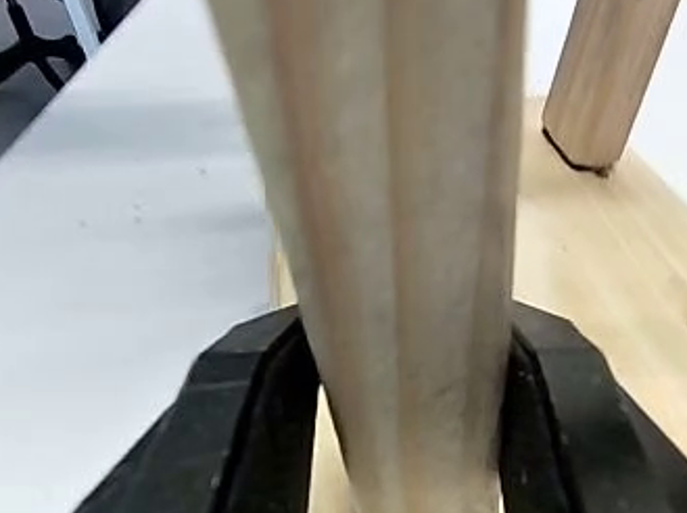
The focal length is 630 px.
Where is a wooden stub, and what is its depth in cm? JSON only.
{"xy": [623, 17], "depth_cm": 23.0}
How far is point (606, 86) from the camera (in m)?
0.25
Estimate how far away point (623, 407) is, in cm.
6.6
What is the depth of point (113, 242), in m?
0.27
